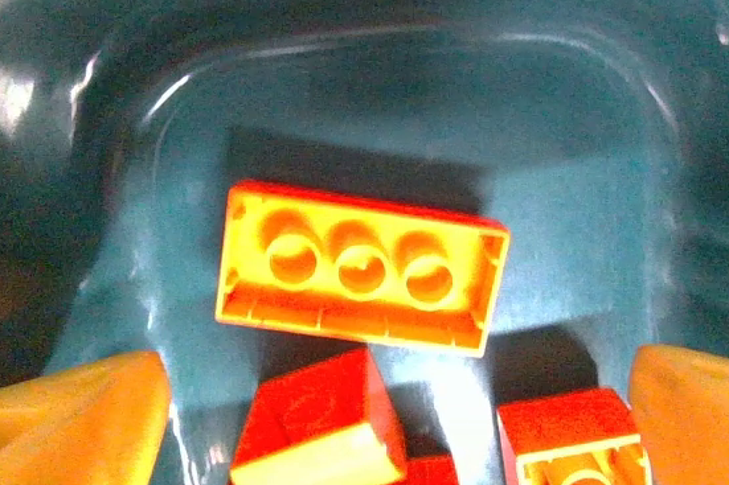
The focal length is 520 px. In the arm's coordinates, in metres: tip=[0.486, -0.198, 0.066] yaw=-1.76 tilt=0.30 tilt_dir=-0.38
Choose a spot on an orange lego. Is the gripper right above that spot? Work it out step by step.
Orange lego: at (318, 262)
Going straight down, the gripper lands at: (389, 308)
Gap right in the image ≈ -0.016 m
Gap up in the image ≈ 0.013 m
Image right, in the arm's axes = (cos(yaw), sin(yaw)) = (cos(-1.76), sin(-1.76)) = (-0.188, -0.982)
Image up, in the arm's axes = (-sin(yaw), cos(yaw)) = (0.982, -0.188)
Move = gap right · image right + gap up · image up = -0.016 · (-0.188, -0.982) + 0.013 · (0.982, -0.188) = (0.016, 0.013) m
New position = tip + move = (0.486, -0.198) + (0.016, 0.013) = (0.502, -0.185) m
Distance to move = √(0.016² + 0.013²) = 0.021 m
Lined up (within 0.02 m)? 0.021 ≥ 0.02, so no
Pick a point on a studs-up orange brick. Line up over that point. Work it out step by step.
Studs-up orange brick: at (323, 439)
Going straight down, the gripper lands at: (389, 308)
Gap right in the image ≈ -0.015 m
Gap up in the image ≈ -0.021 m
Image right, in the arm's axes = (cos(yaw), sin(yaw)) = (cos(-1.76), sin(-1.76)) = (-0.188, -0.982)
Image up, in the arm's axes = (-sin(yaw), cos(yaw)) = (0.982, -0.188)
Move = gap right · image right + gap up · image up = -0.015 · (-0.188, -0.982) + (-0.021) · (0.982, -0.188) = (-0.018, 0.019) m
New position = tip + move = (0.486, -0.198) + (-0.018, 0.019) = (0.468, -0.179) m
Distance to move = √((-0.018)² + 0.019²) = 0.026 m
Lined up already (within 0.02 m)? 0.026 ≥ 0.02, so no
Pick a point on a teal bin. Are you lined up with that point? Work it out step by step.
Teal bin: at (558, 53)
Going straight down, the gripper lands at: (389, 308)
Gap right in the image ≈ 0.042 m
Gap up in the image ≈ 0.059 m
Image right, in the arm's axes = (cos(yaw), sin(yaw)) = (cos(-1.76), sin(-1.76)) = (-0.188, -0.982)
Image up, in the arm's axes = (-sin(yaw), cos(yaw)) = (0.982, -0.188)
Move = gap right · image right + gap up · image up = 0.042 · (-0.188, -0.982) + 0.059 · (0.982, -0.188) = (0.050, -0.052) m
New position = tip + move = (0.486, -0.198) + (0.050, -0.052) = (0.536, -0.250) m
Distance to move = √(0.050² + (-0.052)²) = 0.072 m
Lined up (within 0.02 m)? 0.072 ≥ 0.02, so no
